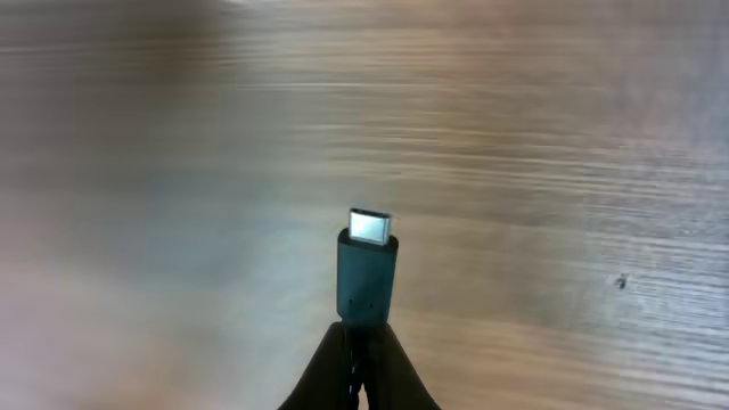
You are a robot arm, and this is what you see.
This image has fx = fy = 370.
Give the depth of pixel (x=329, y=361) relative to the camera. I need it in centimetres. 7
So how far is pixel (x=623, y=289) from pixel (x=382, y=380)? I need it in centimetres. 11
Locate the charger with one point. (x=367, y=271)
